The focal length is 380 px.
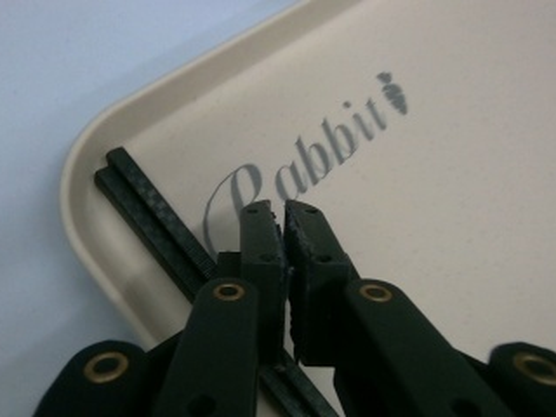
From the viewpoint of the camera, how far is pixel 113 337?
104 mm

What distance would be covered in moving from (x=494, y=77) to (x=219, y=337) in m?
0.172

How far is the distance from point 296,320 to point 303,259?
0.045ft

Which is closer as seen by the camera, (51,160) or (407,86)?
(51,160)

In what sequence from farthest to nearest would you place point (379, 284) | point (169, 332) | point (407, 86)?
point (407, 86) > point (169, 332) > point (379, 284)

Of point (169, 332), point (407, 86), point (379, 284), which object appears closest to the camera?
point (379, 284)

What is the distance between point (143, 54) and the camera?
141mm

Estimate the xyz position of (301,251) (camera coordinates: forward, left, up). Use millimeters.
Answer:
(81, -5, -9)

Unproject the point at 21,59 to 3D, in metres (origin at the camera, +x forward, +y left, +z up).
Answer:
(0.130, 0.094, 0.055)

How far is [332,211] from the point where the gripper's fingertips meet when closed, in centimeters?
2.7

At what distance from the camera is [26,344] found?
99mm

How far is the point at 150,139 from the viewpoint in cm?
12.8

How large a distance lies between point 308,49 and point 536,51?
0.110 meters

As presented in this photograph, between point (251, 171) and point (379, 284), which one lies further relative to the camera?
point (251, 171)

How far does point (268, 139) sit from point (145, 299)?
0.070 metres

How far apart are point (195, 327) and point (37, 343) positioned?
70 mm

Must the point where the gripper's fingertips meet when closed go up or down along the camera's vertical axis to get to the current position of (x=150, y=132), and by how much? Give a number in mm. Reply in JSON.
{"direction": "up", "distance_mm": 34}

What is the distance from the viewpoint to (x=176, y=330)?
10.7cm

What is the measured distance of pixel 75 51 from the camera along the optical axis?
0.136 metres

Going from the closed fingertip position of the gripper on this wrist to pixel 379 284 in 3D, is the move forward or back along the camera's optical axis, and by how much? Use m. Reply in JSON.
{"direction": "back", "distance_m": 0.039}

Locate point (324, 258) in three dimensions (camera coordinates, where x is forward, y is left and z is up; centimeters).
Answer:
(7.7, -0.9, -1.0)

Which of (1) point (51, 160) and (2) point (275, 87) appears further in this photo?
(2) point (275, 87)

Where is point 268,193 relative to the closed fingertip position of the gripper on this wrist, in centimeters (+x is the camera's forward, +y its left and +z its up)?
(1.6, 0.3, 1.3)

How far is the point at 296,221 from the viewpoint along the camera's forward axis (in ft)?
0.295

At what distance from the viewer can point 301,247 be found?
0.081 metres

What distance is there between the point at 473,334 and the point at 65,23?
185 mm

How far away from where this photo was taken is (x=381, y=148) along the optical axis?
0.146 m
